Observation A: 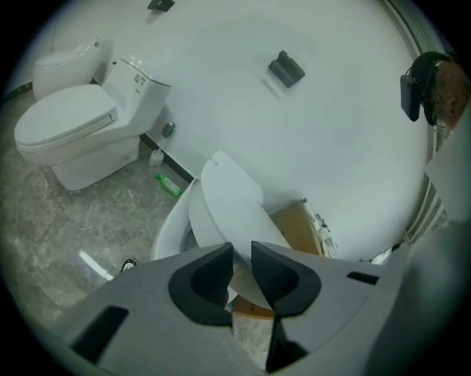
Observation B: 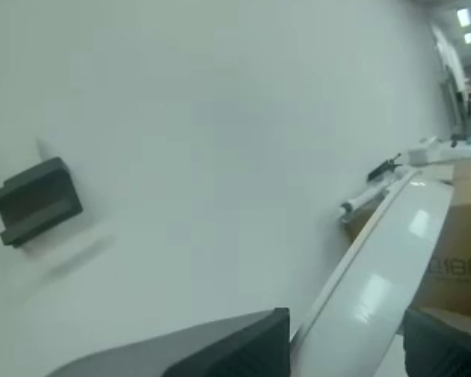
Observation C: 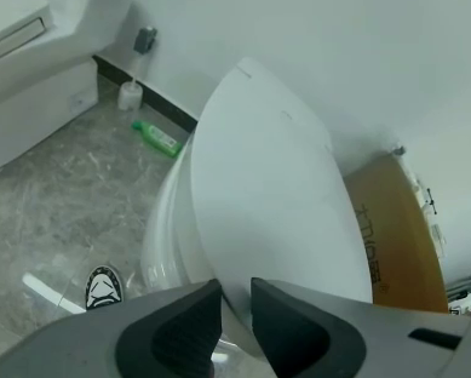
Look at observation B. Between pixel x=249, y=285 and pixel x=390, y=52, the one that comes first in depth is pixel x=249, y=285.
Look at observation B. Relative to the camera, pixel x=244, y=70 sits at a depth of 28 in.
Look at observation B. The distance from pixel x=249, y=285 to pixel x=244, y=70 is 25 in.
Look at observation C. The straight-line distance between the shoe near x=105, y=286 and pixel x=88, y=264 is 3 in.
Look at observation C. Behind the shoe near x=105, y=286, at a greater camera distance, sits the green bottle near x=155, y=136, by 12 in.
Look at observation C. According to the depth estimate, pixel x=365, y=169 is 31 in from the camera.
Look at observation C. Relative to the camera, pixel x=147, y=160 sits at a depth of 28 in.
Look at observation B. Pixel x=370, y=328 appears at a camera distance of 3 in.
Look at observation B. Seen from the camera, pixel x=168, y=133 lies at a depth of 23 in.
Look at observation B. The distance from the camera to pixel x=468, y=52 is 87 in.
